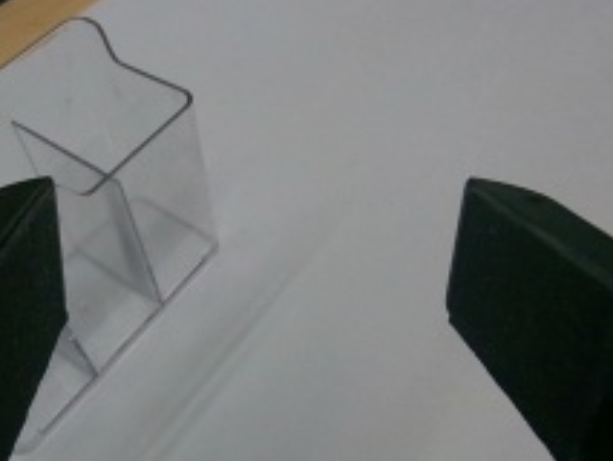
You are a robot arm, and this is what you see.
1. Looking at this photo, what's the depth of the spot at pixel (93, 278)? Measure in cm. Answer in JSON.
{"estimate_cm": 22.1}
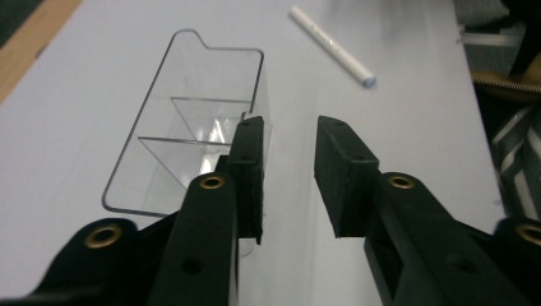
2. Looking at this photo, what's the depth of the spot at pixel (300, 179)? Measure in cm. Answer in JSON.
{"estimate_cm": 24.2}
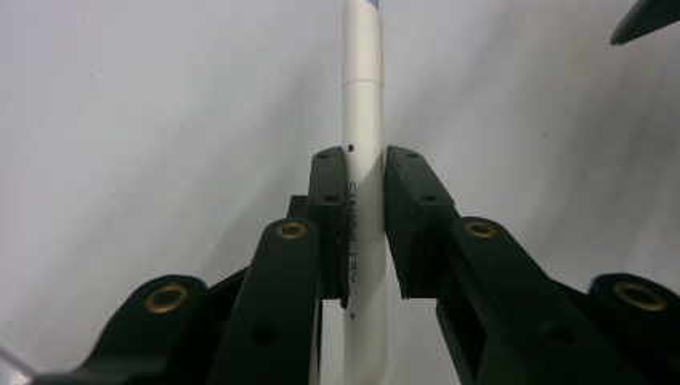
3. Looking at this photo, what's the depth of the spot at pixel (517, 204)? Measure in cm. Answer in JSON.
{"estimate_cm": 16.5}
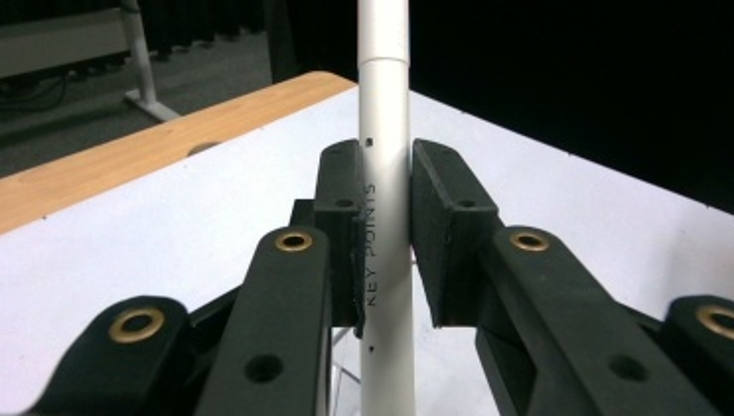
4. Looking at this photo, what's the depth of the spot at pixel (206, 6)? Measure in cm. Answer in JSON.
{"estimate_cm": 229.9}
